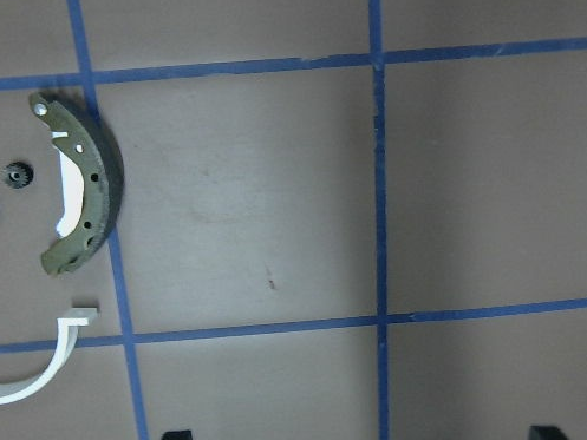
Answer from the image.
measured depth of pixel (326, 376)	21.8 inches
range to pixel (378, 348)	21.4 inches
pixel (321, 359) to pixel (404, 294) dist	4.2 inches
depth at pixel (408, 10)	17.8 inches
